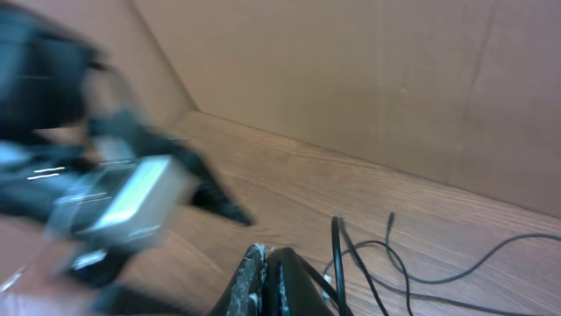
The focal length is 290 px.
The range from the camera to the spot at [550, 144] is 0.406 metres.
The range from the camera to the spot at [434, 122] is 0.496 metres.
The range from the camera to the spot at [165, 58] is 0.956 metres.
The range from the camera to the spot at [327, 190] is 0.665 metres.
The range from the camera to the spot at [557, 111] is 0.372 metres.
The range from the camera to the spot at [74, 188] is 0.178 metres.
